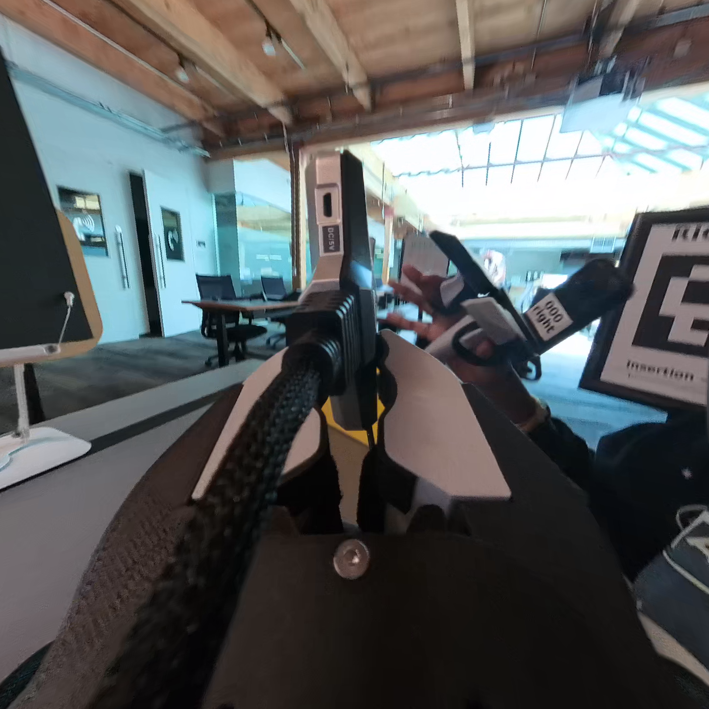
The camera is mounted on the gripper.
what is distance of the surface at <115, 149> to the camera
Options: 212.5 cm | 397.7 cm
397.7 cm
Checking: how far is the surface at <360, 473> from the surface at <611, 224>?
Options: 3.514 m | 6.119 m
6.119 m
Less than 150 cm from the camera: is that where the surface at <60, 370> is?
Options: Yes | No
No
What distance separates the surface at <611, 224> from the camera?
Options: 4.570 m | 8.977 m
4.570 m
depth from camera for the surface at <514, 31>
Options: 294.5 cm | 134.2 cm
294.5 cm
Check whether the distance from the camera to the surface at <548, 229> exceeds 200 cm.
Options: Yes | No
Yes
